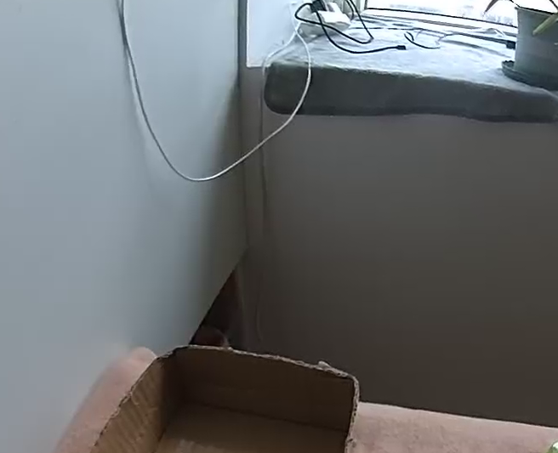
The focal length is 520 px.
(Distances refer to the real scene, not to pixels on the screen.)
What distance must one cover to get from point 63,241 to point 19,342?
0.311ft

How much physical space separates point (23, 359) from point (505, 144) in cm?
64.5

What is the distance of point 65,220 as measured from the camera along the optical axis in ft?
1.42

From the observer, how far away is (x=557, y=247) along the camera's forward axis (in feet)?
2.40

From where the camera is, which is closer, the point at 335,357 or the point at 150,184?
the point at 150,184

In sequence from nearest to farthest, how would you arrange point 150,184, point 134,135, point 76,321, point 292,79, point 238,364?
point 238,364 < point 76,321 < point 134,135 < point 150,184 < point 292,79

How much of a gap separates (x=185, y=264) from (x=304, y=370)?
0.33 m

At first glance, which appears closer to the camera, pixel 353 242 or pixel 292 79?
pixel 292 79

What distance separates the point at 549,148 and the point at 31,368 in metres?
0.69

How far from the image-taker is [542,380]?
858mm

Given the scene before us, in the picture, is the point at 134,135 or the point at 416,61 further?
the point at 416,61

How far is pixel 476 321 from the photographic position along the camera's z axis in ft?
2.75

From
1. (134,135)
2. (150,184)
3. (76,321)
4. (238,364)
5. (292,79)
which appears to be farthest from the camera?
(292,79)

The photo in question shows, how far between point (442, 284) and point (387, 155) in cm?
23.9

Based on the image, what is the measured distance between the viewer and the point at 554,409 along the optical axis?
88.1 centimetres

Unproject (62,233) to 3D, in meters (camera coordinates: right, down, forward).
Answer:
(-0.188, -0.002, 0.429)

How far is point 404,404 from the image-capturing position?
0.98 m

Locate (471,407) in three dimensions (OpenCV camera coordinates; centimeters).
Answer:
(37.7, 35.4, 93.7)

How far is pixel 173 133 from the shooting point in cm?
60.2

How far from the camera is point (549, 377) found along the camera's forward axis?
0.85 m

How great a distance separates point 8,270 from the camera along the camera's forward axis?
36.3cm

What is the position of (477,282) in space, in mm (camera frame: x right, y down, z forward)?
(321, 86, 803)

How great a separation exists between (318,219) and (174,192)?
283 mm
